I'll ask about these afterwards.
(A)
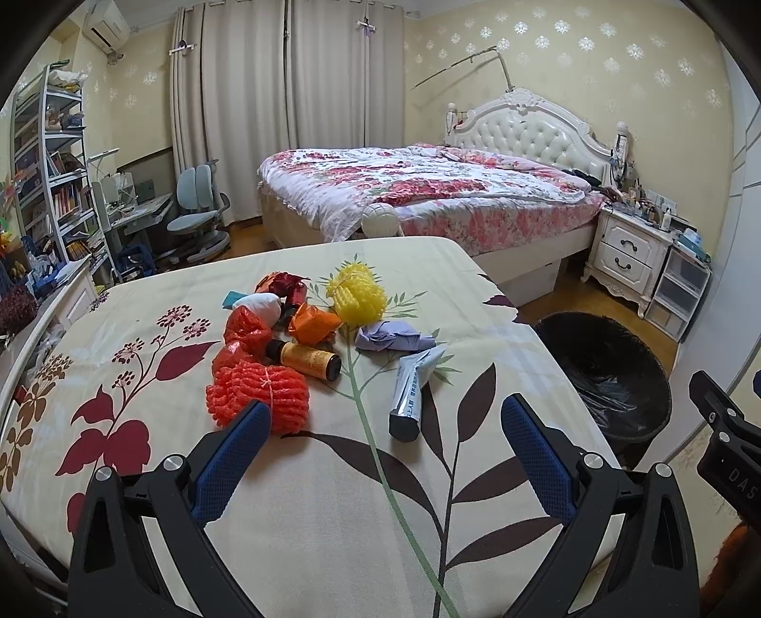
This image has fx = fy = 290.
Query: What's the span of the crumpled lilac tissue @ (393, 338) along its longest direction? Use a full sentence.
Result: At its longest, the crumpled lilac tissue @ (393, 338) measures roughly 7.2 cm.
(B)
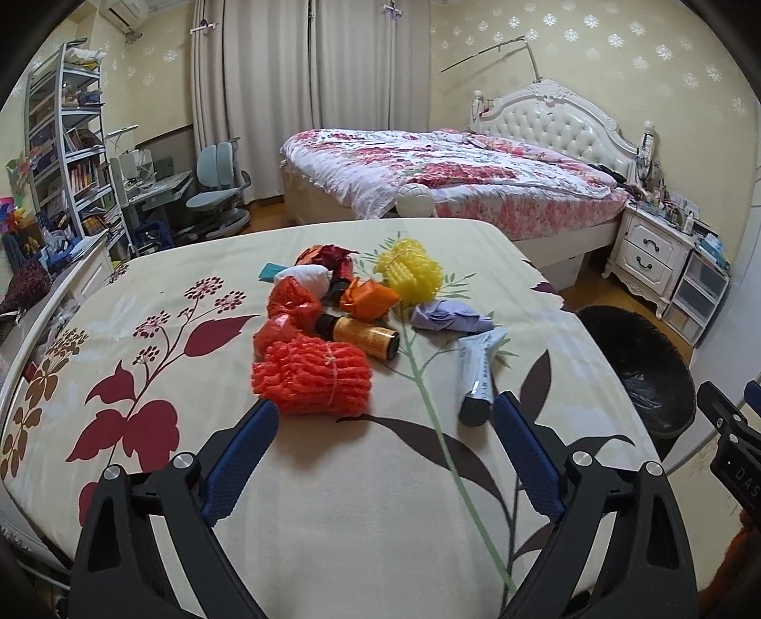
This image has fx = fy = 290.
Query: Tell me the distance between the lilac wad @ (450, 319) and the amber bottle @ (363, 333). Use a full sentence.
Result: Between the lilac wad @ (450, 319) and the amber bottle @ (363, 333), the distance is 7.7 cm.
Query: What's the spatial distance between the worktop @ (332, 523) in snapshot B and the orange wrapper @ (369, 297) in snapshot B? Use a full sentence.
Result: In the real scene, the worktop @ (332, 523) in snapshot B and the orange wrapper @ (369, 297) in snapshot B are separated by 16.6 cm, point to point.
